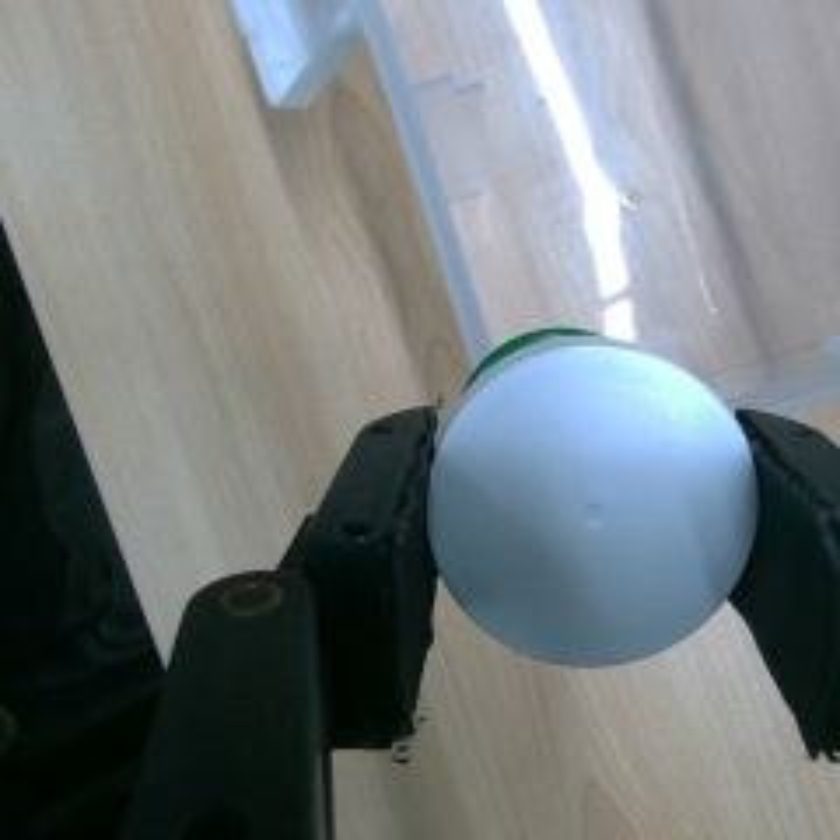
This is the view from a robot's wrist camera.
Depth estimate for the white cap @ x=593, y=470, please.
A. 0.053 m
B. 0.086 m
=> B. 0.086 m
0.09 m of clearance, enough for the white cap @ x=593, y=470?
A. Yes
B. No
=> A. Yes
